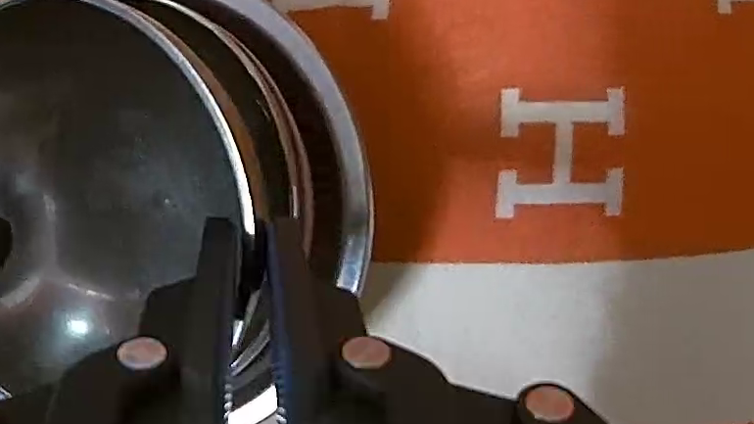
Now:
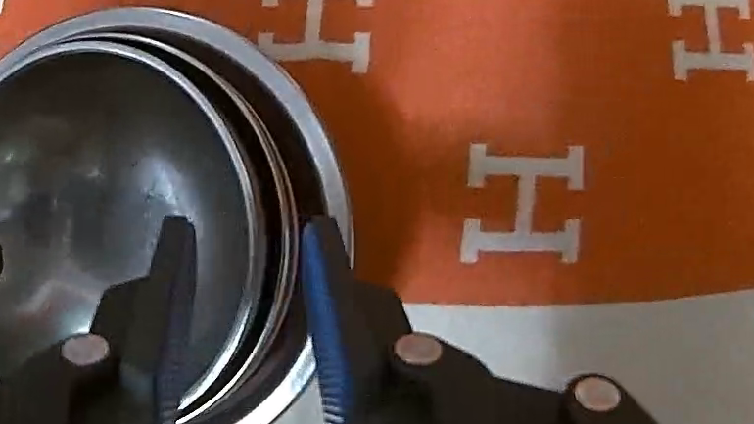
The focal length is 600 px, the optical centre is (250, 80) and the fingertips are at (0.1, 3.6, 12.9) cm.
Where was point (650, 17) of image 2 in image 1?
out of view
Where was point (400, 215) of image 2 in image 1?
[426, 170]
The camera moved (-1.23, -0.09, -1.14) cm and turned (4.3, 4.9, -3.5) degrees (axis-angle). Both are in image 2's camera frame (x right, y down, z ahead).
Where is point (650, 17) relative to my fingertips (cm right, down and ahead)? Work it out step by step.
Match in image 1: out of view, so can't triangulate
Estimated depth ≈ 20.0 cm
Right of the camera ≈ 16.0 cm
Down from the camera ≈ -2.5 cm
Offset = (right, down, depth) - fingertips = (16.0, -2.5, 20.0) - (0.1, 3.6, 12.9) = (15.9, -6.1, 7.1) cm
Between the fingers? no
